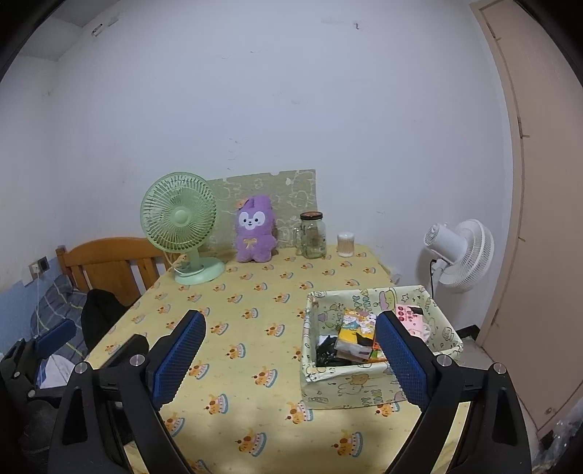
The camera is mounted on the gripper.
Is the pink pack at <412, 317> neither right of the centre nor in the exact middle of the photo?
No
If this photo were mirrored horizontally, would the pink pack at <412, 317> appear to the left or right of the purple plush bunny at <255, 230>?
Left
Which sideways nudge to the purple plush bunny at <255, 230> is the risky one with the yellow packet at <355, 330> nearby, right or left from the camera's view?
Right
By the rule that equal-sized things look smaller with distance, which of two equal-sized objects at these positions would seem largest, the purple plush bunny at <255, 230> or the yellow packet at <355, 330>?
The yellow packet
